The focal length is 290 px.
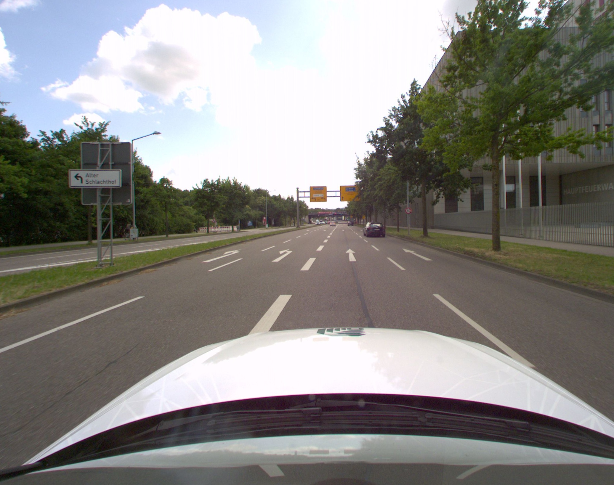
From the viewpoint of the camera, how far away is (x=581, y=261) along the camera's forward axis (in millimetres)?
8742

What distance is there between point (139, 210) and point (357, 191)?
34702 mm

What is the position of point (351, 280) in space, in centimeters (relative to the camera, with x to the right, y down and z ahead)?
(117, 94, 725)

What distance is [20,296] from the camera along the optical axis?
19.5 feet

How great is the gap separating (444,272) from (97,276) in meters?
9.11

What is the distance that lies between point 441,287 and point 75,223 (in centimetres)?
3779

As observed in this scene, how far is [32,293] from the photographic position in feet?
20.2

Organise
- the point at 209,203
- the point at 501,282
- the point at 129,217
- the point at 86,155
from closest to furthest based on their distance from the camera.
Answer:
the point at 501,282
the point at 86,155
the point at 129,217
the point at 209,203

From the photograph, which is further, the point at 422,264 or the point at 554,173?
the point at 554,173

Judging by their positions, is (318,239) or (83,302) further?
(318,239)

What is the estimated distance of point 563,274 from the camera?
6.34 metres

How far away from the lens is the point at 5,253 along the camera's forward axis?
17571mm

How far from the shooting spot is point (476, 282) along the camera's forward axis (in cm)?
663

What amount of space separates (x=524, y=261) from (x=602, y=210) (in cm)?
900

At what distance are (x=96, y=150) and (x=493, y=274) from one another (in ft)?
88.8

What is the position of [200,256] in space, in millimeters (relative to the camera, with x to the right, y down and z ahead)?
(-4524, 558, 13153)

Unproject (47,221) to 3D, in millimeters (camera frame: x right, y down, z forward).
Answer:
(-21786, -1886, 26814)

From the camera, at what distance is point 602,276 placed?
19.7 ft

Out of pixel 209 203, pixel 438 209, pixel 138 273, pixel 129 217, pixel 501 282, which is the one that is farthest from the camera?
pixel 209 203

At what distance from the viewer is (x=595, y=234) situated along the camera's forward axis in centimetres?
1330

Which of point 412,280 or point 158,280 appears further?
point 158,280

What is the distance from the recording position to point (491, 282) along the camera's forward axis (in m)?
6.50

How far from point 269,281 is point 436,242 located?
12810mm
